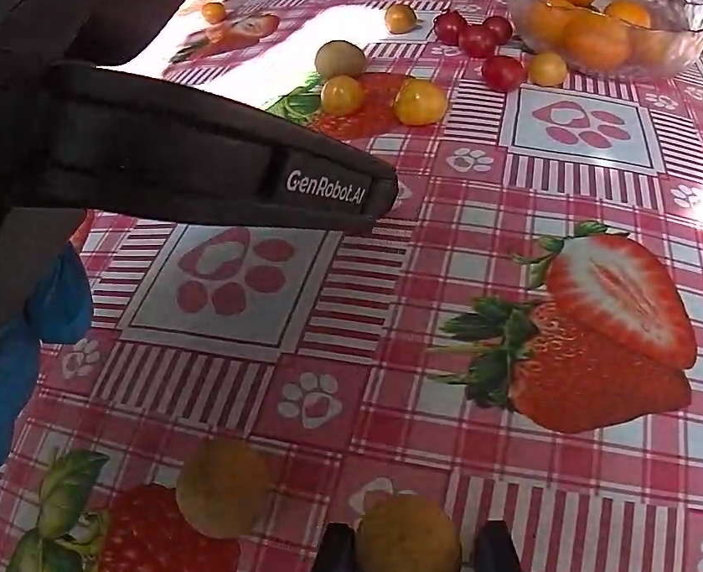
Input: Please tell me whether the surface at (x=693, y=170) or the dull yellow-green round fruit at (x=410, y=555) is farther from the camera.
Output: It would be the surface at (x=693, y=170).
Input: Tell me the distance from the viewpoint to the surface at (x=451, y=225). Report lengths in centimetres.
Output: Roughly 18.8 centimetres from the viewpoint.
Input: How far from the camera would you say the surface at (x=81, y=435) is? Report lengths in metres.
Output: Looks like 0.155 metres.
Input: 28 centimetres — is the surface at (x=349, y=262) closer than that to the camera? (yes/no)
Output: Yes
